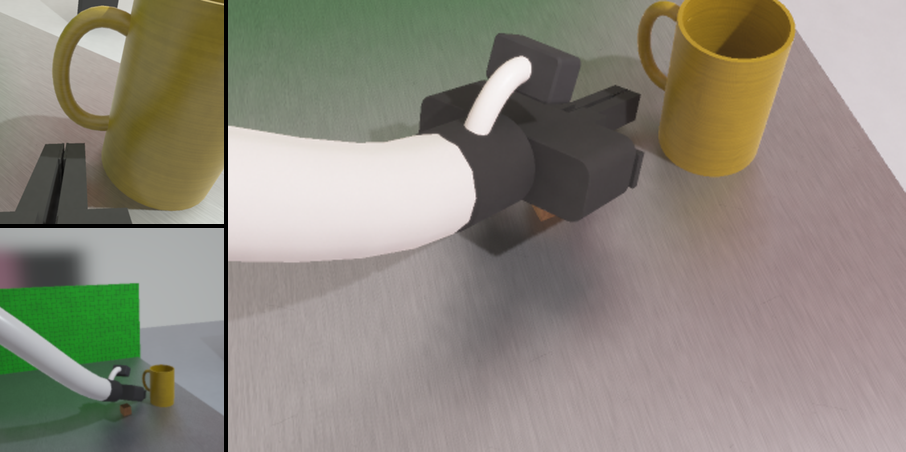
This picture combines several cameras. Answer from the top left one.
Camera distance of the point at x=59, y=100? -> I'd say 0.144 m.
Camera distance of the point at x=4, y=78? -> I'd say 0.229 m.
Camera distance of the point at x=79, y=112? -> I'd say 0.151 m.
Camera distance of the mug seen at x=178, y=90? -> I'd say 0.103 m.
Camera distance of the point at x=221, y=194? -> I'd say 0.164 m.
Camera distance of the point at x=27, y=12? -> I'd say 2.366 m.
